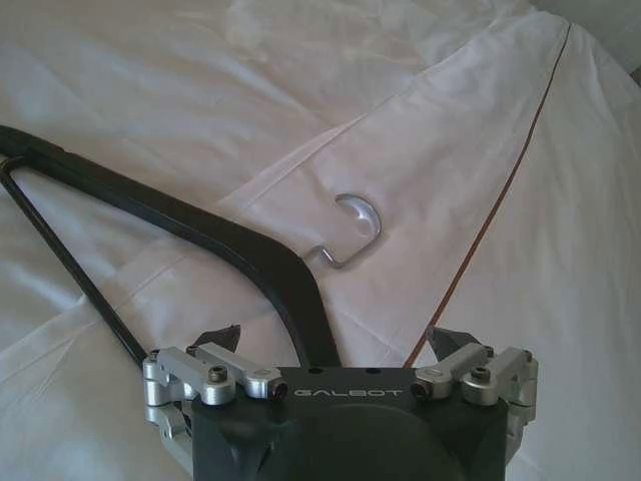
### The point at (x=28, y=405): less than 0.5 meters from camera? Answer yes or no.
yes

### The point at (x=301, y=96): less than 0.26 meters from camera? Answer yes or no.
no

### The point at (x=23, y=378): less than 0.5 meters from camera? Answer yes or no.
yes

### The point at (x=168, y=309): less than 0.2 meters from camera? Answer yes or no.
no

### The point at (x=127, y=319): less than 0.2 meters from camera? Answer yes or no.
no

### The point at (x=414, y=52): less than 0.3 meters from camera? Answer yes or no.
no

